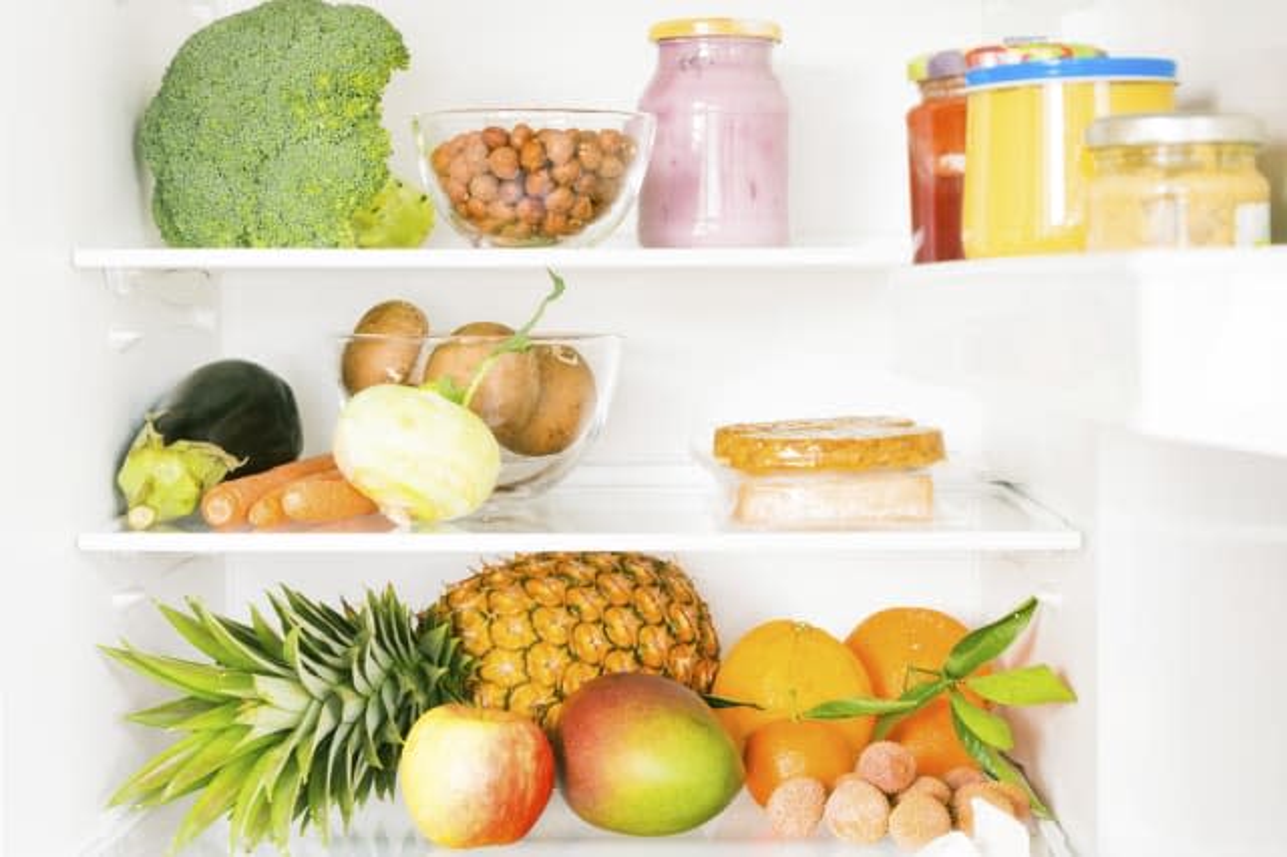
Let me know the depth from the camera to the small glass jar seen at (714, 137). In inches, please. 52.8 in
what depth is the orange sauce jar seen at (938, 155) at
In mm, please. 1269 mm
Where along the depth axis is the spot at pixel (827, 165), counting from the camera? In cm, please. 151.6 cm
